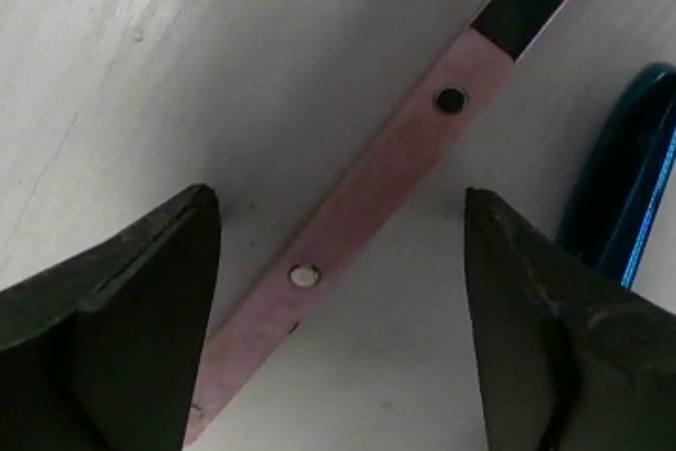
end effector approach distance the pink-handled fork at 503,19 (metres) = 0.016
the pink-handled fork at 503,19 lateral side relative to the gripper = right
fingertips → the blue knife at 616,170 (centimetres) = 5.5
